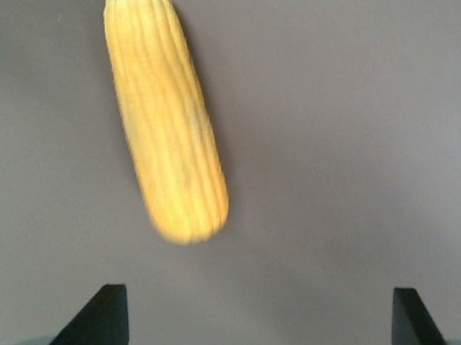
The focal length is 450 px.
The yellow corn sideways from the fingers: how far? A rough figure will do. Don't use digits. Left: sixty-four millimetres
Along the line the hand is pointing, how far ahead of the fingertips does the yellow corn lie? A rough figure will do. Don't use digits. Ninety-seven millimetres
Vertical offset of the yellow corn w.r.t. gripper axis, gripper frame. A rough figure will do. Don't use digits. Up: seventy-four millimetres
